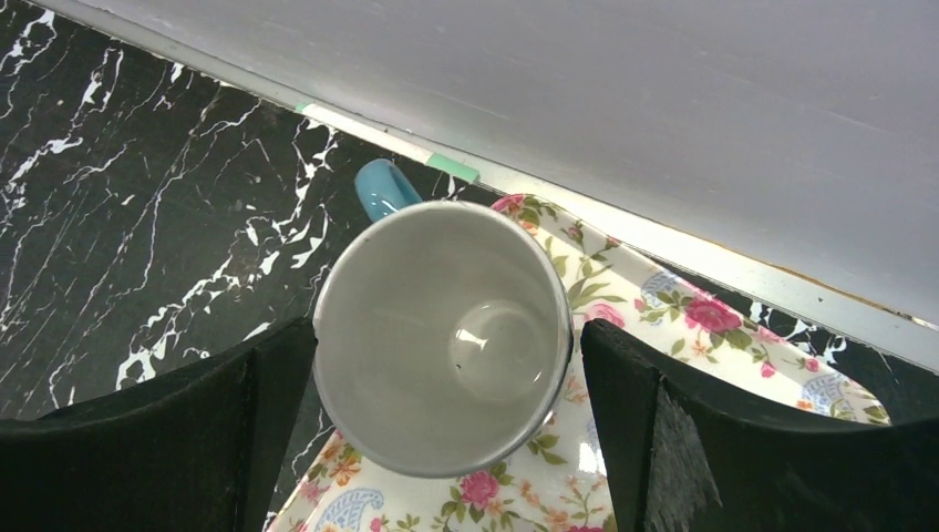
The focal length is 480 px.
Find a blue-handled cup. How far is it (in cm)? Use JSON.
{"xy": [441, 316], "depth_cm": 19.3}
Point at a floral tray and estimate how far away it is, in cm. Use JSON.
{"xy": [543, 492], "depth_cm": 22.8}
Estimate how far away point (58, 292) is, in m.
0.27
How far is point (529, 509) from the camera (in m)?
0.23
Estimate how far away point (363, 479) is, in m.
0.24
